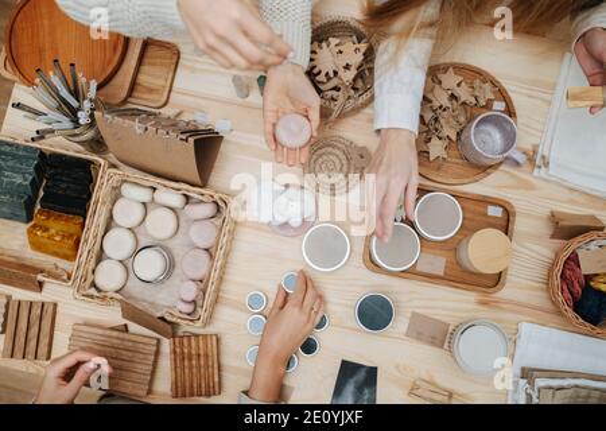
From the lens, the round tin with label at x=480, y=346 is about 1.18 m away.
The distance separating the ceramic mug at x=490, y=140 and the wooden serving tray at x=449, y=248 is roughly 0.20 m.
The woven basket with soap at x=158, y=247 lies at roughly 1.22 m from the camera.
